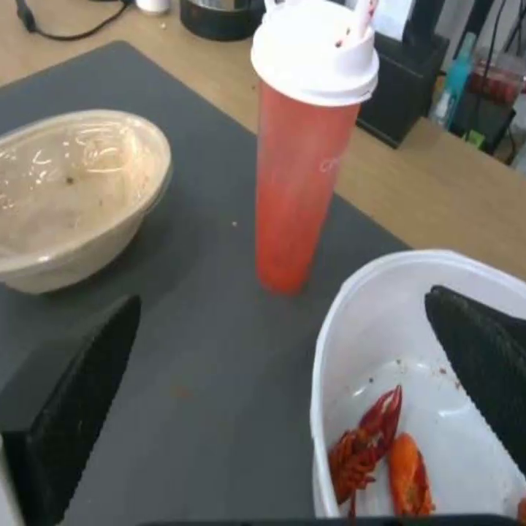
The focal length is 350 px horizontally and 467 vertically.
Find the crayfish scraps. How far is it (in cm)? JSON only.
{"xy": [369, 445], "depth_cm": 27.2}
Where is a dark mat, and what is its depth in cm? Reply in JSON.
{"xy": [194, 409], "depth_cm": 29.3}
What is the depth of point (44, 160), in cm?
36.2
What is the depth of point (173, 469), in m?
0.27
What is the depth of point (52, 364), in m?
0.09
